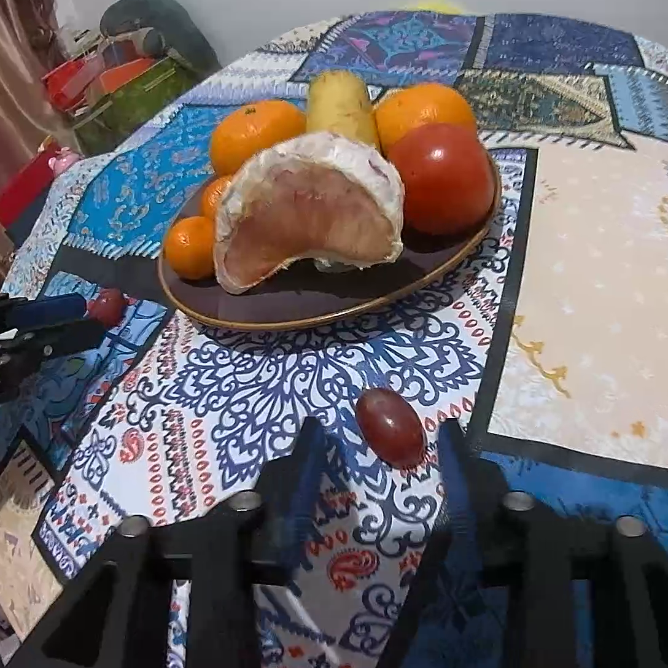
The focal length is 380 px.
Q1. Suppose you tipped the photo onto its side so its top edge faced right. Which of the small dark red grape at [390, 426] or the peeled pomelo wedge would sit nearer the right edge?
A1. the peeled pomelo wedge

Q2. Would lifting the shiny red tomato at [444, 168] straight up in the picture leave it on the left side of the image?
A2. no

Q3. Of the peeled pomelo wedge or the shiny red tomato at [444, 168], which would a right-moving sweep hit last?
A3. the shiny red tomato

